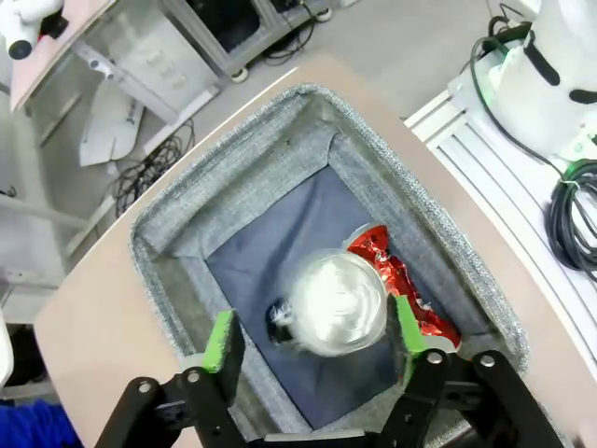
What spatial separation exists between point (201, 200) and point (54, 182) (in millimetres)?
1912

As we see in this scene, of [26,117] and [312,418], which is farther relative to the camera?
[26,117]

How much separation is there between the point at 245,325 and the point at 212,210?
0.12m

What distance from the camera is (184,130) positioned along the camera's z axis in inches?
54.44

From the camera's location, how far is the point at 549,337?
24.6 centimetres

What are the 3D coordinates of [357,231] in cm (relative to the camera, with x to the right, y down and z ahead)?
(5.3, 0.2, 30.5)

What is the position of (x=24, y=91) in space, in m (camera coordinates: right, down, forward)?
(-0.882, -0.441, 0.763)

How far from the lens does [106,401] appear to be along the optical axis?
348 millimetres

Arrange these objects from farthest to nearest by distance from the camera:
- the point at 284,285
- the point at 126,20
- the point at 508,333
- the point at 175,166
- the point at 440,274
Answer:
the point at 126,20
the point at 175,166
the point at 284,285
the point at 440,274
the point at 508,333

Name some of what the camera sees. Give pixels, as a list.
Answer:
- red can (415, 294)

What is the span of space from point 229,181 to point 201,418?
0.24 metres

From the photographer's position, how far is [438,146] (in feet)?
1.45

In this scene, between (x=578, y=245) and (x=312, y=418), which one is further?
(x=578, y=245)

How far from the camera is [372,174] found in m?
0.31

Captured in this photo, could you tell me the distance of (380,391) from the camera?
0.901ft

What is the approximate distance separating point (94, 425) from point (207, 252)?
1.006 feet

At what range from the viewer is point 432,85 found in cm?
108.9

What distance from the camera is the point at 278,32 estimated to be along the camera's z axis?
1.24 meters
